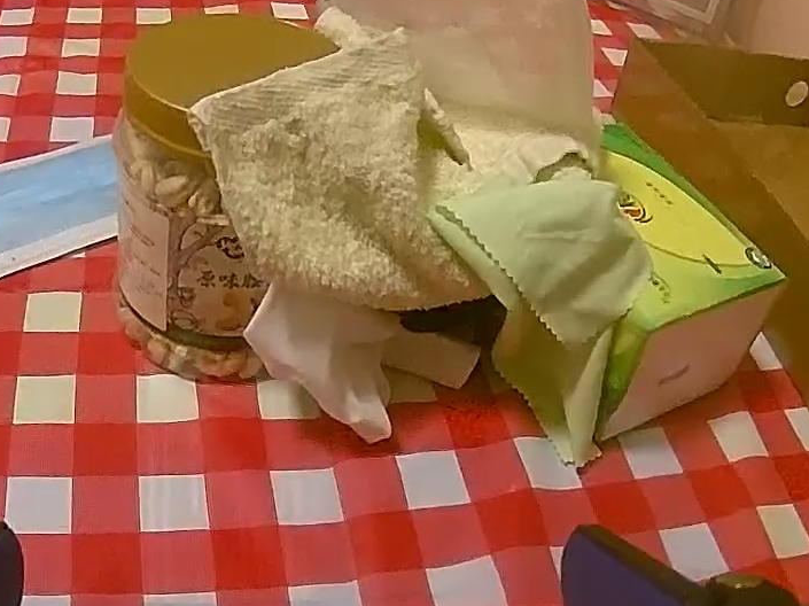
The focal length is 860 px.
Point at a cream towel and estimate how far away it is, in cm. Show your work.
Pixel: (340, 184)
Opposite edges: (295, 66), (402, 312)
Apparent size = sqrt((402 - 295)^2 + (312 - 66)^2) = 268 px
Actual size ≈ 10.3 cm
Distance = focal length * actual size / apparent size = 860 * 10.3 / 268 = 33.1 cm
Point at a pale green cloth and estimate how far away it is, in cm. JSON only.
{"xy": [558, 264], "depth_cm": 31.2}
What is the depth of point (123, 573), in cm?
31.1
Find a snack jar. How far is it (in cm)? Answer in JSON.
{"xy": [179, 241], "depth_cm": 33.4}
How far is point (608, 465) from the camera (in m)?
0.362
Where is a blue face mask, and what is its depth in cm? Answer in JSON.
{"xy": [30, 212], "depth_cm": 44.9}
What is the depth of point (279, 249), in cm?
29.6
